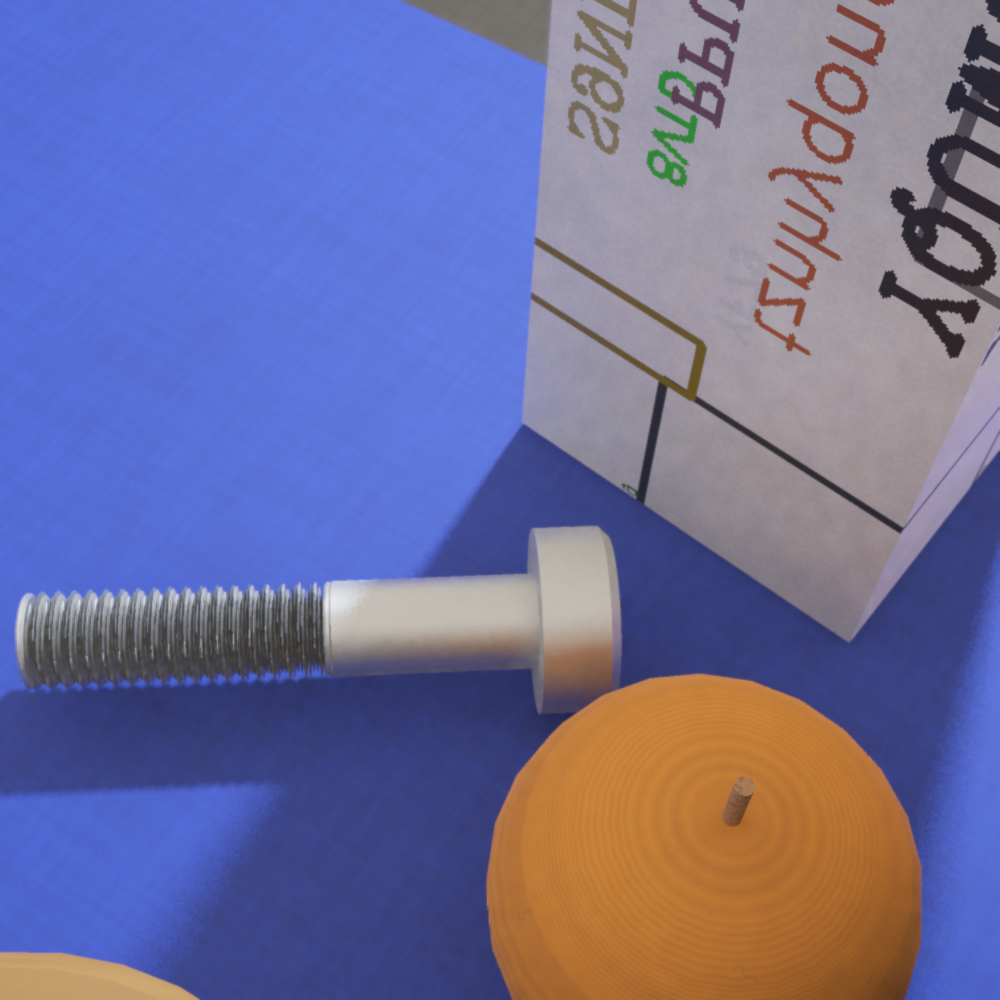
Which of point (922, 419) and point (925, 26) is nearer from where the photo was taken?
point (925, 26)

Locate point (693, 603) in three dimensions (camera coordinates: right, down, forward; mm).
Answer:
(34, 18, 277)

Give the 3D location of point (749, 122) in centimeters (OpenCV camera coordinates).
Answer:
(3.3, -4.9, 20.4)

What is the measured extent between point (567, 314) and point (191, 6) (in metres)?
0.150

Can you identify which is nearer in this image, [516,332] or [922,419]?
[922,419]

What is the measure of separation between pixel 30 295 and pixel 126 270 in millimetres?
19

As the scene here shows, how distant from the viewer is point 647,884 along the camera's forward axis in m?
0.194

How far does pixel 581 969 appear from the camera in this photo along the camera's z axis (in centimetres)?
19.7

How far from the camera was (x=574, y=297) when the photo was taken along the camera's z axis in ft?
0.844

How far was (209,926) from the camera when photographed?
0.244 m

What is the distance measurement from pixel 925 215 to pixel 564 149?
0.060 metres

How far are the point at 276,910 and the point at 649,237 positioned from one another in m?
0.119

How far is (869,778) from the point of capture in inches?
8.24

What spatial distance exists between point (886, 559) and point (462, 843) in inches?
3.22

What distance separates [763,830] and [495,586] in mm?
71

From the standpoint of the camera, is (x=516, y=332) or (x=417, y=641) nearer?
(x=417, y=641)

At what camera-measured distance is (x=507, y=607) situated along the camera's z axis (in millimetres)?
250

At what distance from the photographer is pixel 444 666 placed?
0.827 feet

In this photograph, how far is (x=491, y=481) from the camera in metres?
0.290

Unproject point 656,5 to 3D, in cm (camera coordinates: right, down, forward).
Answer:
(2.0, -6.3, 20.1)

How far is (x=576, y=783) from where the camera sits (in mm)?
205

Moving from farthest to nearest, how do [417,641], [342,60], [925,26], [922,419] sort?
[342,60], [417,641], [922,419], [925,26]

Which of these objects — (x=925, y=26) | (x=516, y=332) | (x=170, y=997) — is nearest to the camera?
(x=170, y=997)
